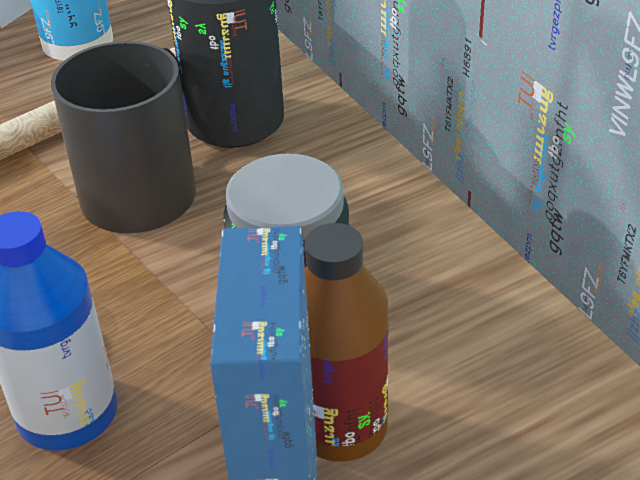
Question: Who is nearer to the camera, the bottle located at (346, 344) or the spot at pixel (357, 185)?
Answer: bottle located at (346, 344)

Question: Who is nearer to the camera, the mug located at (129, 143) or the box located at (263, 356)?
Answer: box

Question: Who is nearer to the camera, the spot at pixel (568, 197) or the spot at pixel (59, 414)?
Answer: spot at pixel (59, 414)

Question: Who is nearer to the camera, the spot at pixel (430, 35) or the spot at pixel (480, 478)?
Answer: spot at pixel (480, 478)

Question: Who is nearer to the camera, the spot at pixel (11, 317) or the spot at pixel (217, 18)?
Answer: spot at pixel (11, 317)

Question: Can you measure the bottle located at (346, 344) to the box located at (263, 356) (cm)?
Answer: 12.3

